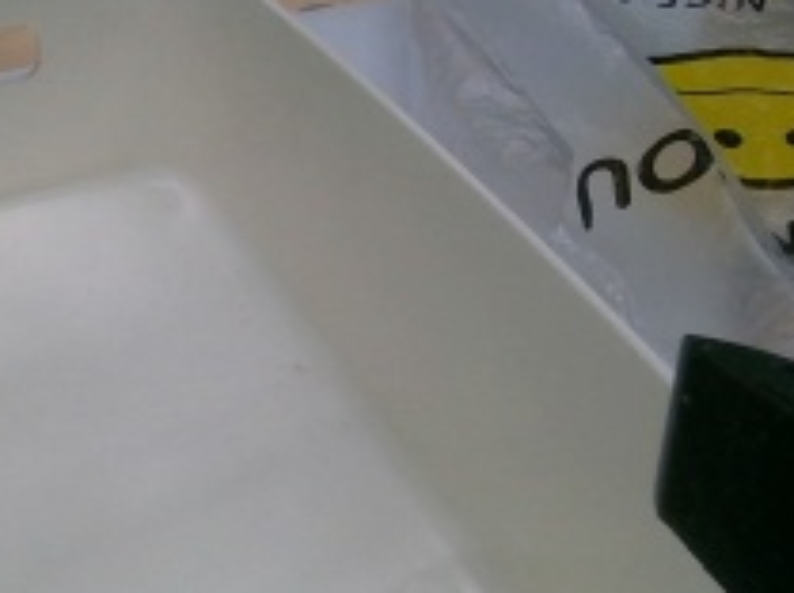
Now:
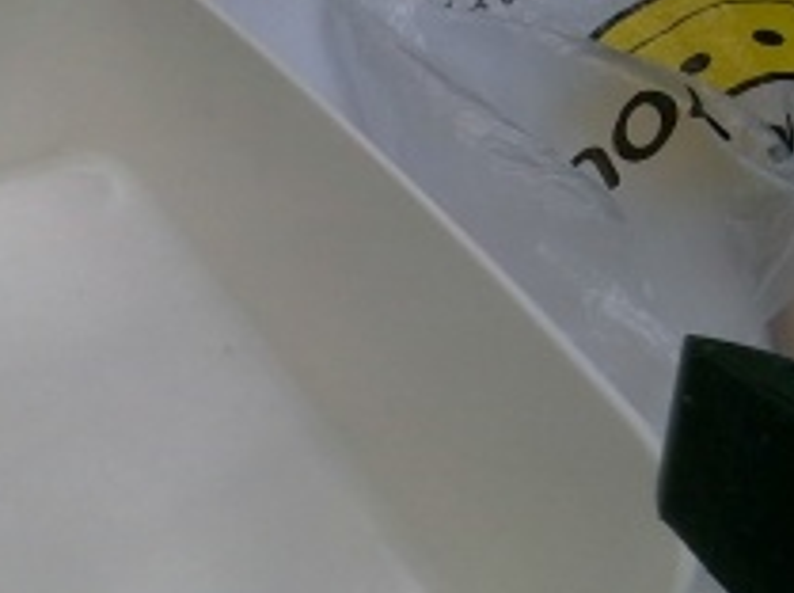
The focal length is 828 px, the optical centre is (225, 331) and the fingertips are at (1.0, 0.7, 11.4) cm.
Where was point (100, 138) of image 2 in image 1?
[172, 153]
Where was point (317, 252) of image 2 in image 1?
[394, 269]
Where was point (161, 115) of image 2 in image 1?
[239, 133]
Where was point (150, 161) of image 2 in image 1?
[221, 177]
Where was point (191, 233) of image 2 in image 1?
[259, 248]
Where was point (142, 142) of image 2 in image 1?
[215, 158]
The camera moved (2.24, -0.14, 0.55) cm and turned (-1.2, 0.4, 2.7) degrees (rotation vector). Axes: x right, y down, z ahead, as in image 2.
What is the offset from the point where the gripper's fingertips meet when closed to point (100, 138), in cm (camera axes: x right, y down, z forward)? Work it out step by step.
In image 1: (172, 153)
Lens distortion: small
Without the rotation = (172, 153) rotated by (1.2, -0.4, -2.7) degrees = (157, 138)
Disparity in x = 157 - 100 = 57 px
Pixels from centre = 157 - 225 = -68 px
Depth = (focal length * move right - pixels from centre * move ahead) / disparity = (828 * 2.24 - (-68) * 0.55) / 57 = (1854.72 - (-37.4)) / 57 = 1892.12 / 57 = 33.2 cm
Right of the camera = (x - centre x) * depth / focal length = (100 - 225) * 33.2 / 828 = -5.0 cm
Down from the camera = (y - centre y) * depth / focal length = (138 - 331) * 33.2 / 828 = -7.7 cm
Offset = (right, down, depth) - fingertips = (-5.0, -7.7, 33.2) - (1.0, 0.7, 11.4) = (-6.0, -8.4, 21.8) cm
Would closing now pinch that exact spot? no
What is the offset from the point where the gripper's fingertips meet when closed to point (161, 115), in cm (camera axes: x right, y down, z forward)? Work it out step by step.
In image 1: (239, 133)
Lens distortion: small
Without the rotation = (239, 133) rotated by (1.2, -0.4, -2.7) degrees = (223, 114)
Disparity in x = 223 - 161 = 62 px
Pixels from centre = 223 - 225 = -2 px
Depth = (focal length * move right - pixels from centre * move ahead) / disparity = (828 * 2.24 - (-2) * 0.55) / 62 = (1854.72 - (-1.1)) / 62 = 1855.82 / 62 = 29.9 cm
Right of the camera = (x - centre x) * depth / focal length = (161 - 225) * 29.9 / 828 = -2.3 cm
Down from the camera = (y - centre y) * depth / focal length = (115 - 331) * 29.9 / 828 = -7.8 cm
Offset = (right, down, depth) - fingertips = (-2.3, -7.8, 29.9) - (1.0, 0.7, 11.4) = (-3.3, -8.5, 18.5) cm
Would closing now pinch that exact spot? no
